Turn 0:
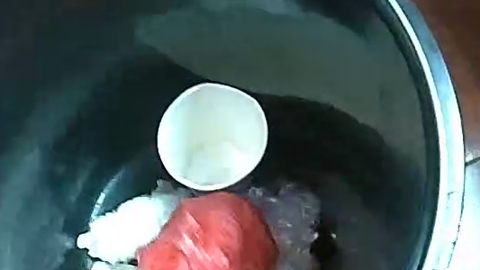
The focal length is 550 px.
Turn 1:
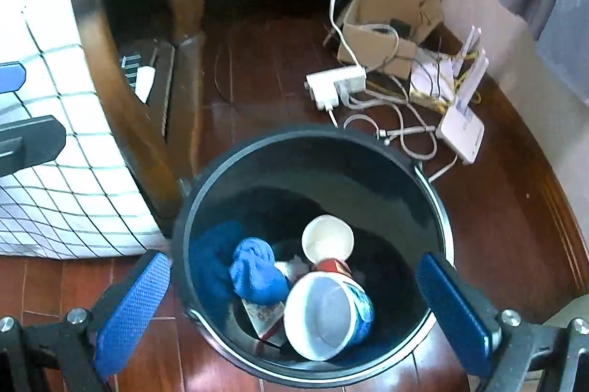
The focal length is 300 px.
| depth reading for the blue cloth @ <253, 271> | 33.3 cm. |
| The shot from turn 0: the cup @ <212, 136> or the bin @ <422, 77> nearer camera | The bin. |
